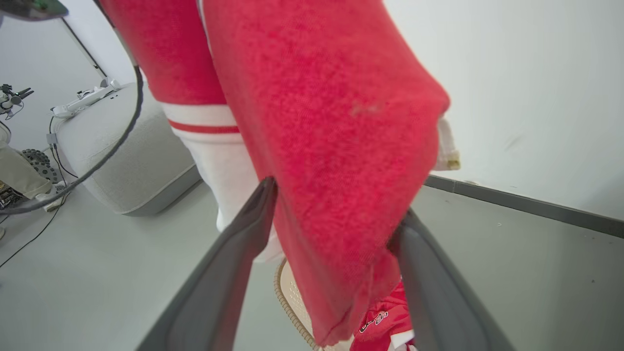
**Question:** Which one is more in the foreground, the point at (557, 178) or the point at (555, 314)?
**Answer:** point at (555, 314)

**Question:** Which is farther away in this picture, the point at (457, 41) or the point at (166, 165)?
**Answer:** point at (166, 165)

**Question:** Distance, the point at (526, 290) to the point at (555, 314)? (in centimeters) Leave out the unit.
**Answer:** 4.3

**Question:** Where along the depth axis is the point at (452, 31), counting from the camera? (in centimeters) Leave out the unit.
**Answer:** 35.0

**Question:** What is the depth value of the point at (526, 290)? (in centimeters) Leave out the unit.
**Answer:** 36.0

